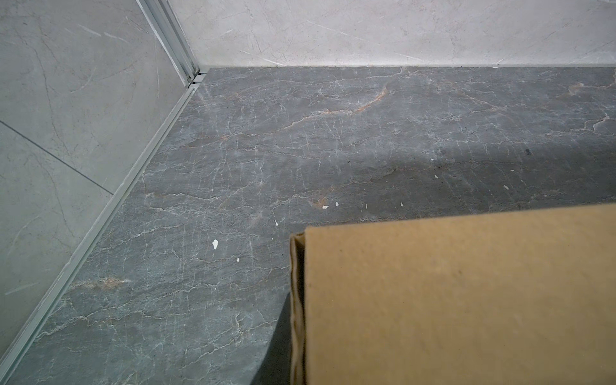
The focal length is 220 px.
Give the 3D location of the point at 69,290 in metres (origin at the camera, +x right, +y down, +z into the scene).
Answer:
(-0.255, 0.109, 0.231)

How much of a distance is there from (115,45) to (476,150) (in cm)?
54.8

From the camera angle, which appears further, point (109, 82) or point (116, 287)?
point (109, 82)

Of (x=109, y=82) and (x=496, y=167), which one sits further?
(x=109, y=82)

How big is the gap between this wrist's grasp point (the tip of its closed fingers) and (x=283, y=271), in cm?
13.1

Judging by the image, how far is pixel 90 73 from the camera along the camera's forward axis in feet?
1.02

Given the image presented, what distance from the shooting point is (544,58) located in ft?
1.18

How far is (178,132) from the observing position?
34.7cm

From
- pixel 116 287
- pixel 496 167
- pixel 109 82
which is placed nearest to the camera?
pixel 116 287

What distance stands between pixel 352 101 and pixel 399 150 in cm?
11.2

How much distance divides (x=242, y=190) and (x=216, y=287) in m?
0.11

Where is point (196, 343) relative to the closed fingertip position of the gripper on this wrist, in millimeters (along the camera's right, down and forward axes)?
(-99, 85, 100)

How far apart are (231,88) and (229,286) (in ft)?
1.05

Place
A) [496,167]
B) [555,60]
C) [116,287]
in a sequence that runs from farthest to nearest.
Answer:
[555,60]
[496,167]
[116,287]

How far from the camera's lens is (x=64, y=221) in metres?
0.29

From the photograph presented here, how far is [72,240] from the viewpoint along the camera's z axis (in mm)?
302

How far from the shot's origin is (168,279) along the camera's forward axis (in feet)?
0.74

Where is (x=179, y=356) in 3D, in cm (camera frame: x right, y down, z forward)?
(-11.3, 14.4, 19.0)

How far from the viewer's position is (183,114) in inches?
14.49

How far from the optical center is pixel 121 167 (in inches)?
14.25

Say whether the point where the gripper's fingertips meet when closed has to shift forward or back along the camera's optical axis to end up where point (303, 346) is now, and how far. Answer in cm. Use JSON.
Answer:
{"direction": "back", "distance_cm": 2.8}

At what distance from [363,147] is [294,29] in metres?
0.26

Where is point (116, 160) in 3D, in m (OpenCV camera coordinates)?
(-0.313, -0.033, 0.354)

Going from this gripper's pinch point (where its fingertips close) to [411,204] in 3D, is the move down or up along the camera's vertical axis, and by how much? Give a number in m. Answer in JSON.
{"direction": "up", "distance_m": 0.027}

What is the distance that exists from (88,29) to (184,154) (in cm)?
20.9

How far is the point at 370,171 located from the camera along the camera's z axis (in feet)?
0.89

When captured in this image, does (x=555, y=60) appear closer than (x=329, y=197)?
No
